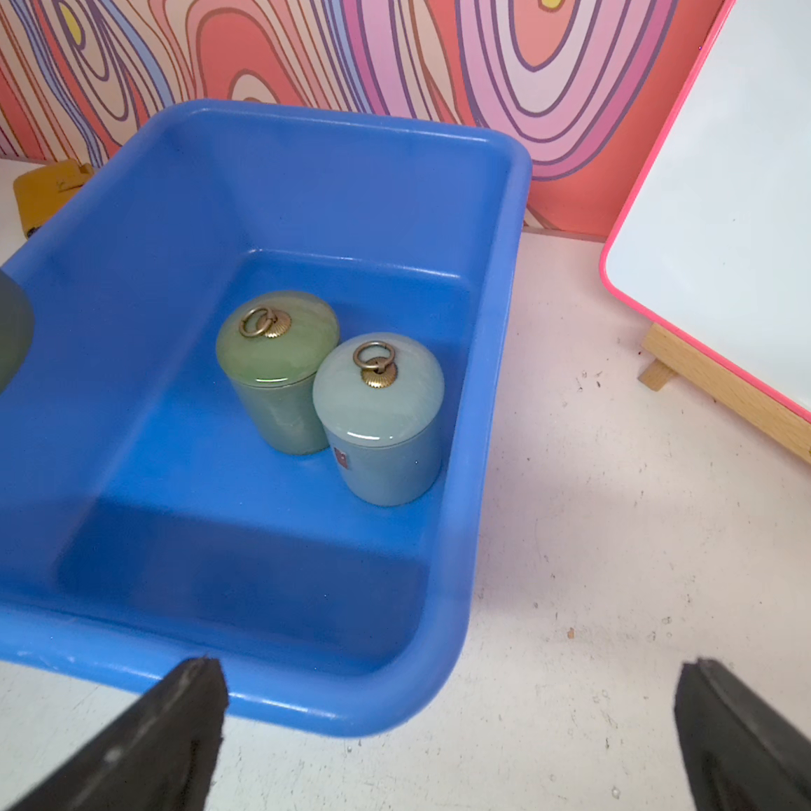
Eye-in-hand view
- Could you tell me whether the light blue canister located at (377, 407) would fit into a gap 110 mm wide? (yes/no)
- yes
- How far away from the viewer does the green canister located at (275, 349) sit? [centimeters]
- about 29.6 cm
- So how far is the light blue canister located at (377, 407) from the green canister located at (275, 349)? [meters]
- about 0.078 m
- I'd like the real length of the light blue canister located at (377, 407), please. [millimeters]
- about 112 mm
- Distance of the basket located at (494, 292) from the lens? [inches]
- about 11.2 in
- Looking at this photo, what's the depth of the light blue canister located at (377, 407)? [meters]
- about 0.275 m
